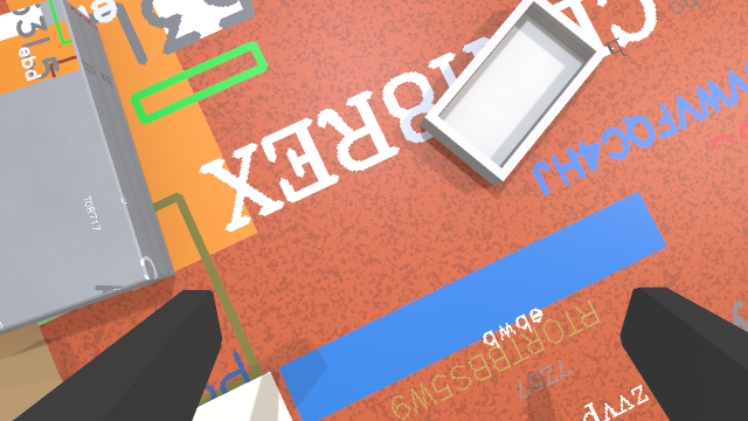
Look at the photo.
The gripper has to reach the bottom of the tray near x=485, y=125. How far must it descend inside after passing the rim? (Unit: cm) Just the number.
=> 0.9
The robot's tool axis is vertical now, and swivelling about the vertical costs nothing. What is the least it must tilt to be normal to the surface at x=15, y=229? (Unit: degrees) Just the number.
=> 0
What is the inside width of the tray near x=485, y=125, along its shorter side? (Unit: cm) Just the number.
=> 3.3
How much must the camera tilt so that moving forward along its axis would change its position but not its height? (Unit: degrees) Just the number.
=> 86
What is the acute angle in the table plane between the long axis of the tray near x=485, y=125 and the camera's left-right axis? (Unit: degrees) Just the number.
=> 50
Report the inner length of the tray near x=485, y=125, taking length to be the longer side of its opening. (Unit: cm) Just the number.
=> 6.3
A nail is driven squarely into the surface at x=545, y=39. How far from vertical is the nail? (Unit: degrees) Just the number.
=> 1
